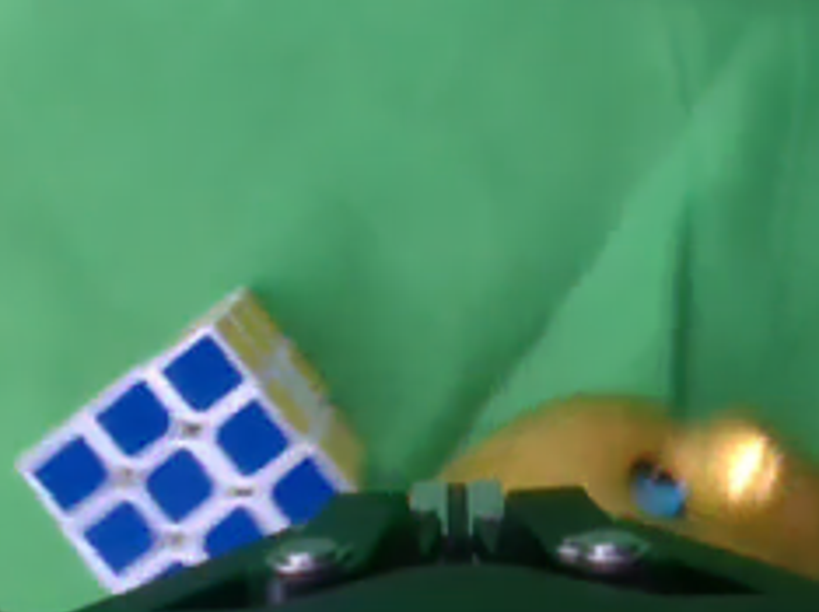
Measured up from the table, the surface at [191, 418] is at 2.2 inches.
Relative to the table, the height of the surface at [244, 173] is 0.0 inches.
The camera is 16.1 inches above the table.
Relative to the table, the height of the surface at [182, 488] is 2.3 inches.
